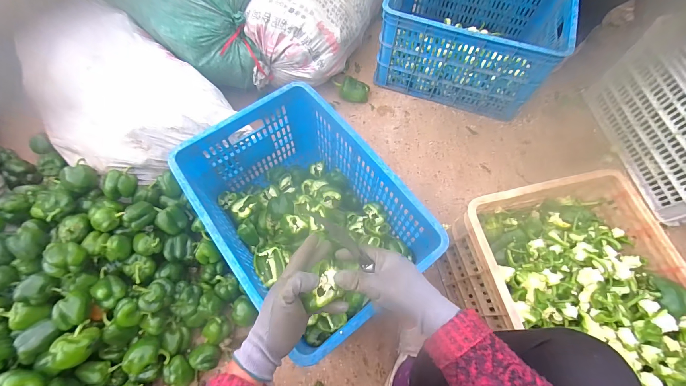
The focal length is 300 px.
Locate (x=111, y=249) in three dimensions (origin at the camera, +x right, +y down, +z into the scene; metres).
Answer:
(-0.519, 0.126, 0.676)

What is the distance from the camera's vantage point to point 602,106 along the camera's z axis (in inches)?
39.16

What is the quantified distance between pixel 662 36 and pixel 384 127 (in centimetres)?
76.8

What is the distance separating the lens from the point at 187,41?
2.744 feet

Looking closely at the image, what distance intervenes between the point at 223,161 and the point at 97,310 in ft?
1.396

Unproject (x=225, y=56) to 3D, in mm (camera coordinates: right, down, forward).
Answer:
(-342, -396, 879)

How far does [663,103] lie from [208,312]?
4.170 ft

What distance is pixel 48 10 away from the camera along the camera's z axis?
0.793m

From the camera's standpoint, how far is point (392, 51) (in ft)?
3.063

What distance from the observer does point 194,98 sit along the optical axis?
0.779m

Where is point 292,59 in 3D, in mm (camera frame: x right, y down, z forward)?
(-149, -396, 895)

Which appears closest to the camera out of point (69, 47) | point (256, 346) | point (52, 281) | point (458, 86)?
point (256, 346)

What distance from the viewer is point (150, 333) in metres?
0.686

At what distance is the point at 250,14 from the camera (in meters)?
0.850

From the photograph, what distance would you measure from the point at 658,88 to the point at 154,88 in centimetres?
132.0

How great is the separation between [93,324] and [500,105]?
1240mm

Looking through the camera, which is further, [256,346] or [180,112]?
[180,112]

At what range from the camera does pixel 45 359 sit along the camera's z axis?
0.608m

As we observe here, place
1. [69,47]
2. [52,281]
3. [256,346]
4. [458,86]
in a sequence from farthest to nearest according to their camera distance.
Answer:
[458,86] > [69,47] > [52,281] > [256,346]

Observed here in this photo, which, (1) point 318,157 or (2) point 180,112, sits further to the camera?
(1) point 318,157

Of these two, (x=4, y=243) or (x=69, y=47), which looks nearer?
(x=4, y=243)

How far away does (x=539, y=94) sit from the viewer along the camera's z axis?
106.5 cm

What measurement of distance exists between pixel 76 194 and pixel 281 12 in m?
0.703
